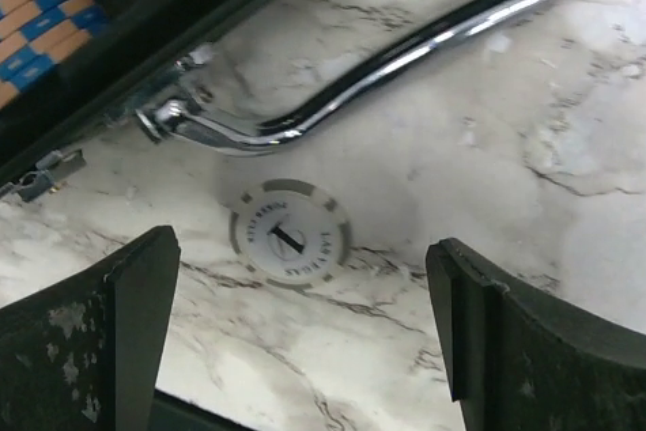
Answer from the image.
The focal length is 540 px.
Prompt: Does the width of the stray poker chip @ <289, 227> exceed 20 mm?
Response: yep

Prompt: Could you estimate how far the stray poker chip @ <289, 227> is from the camera? Tell me briefly.
Response: The stray poker chip @ <289, 227> sits 172 mm from the camera.

